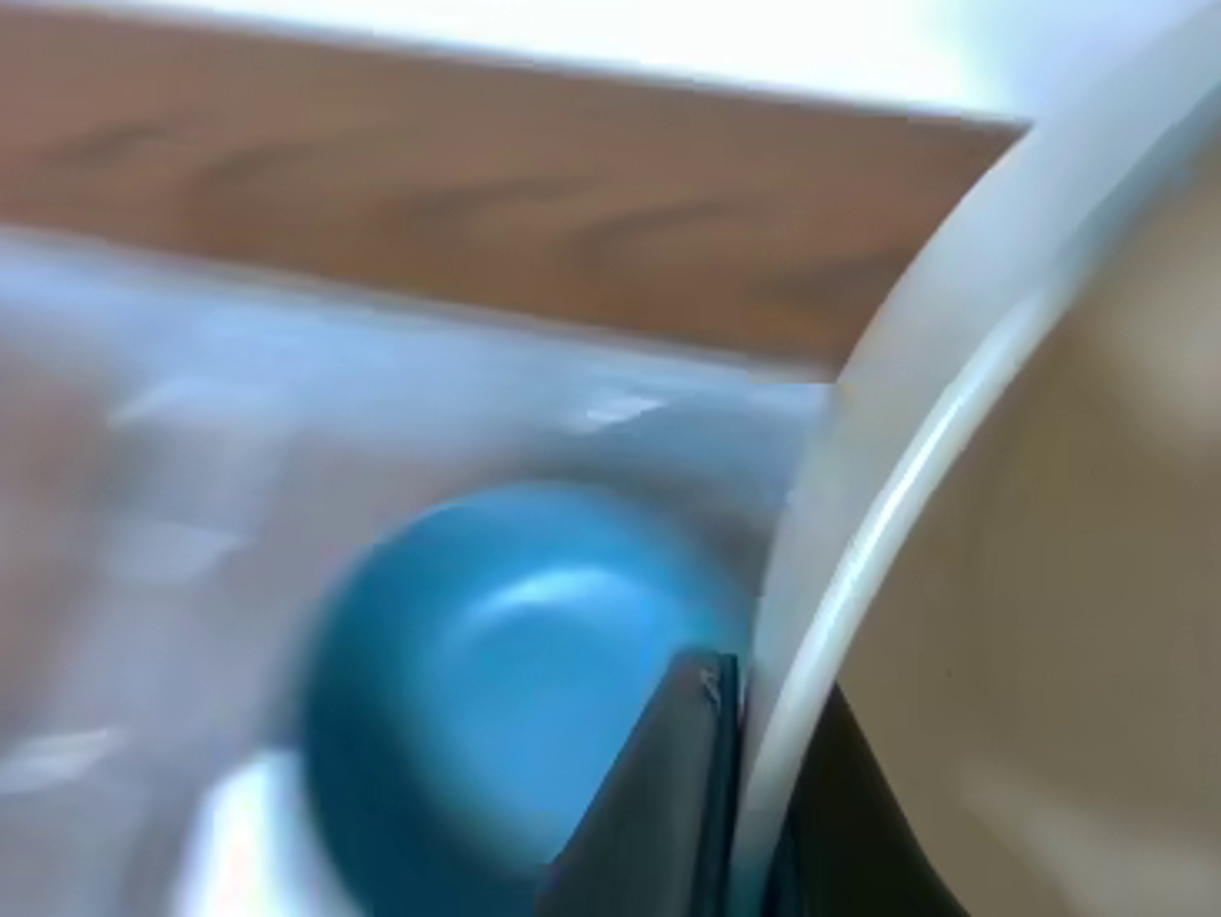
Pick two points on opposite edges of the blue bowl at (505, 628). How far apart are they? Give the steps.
Actual span: about 15.8 cm
Edge pixels: (335, 869), (635, 503)
Span in the image = sqrt((635 - 335)^2 + (869 - 503)^2) = 473 px
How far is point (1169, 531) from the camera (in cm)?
13.2
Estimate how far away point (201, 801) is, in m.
0.444
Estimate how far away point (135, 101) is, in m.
0.579
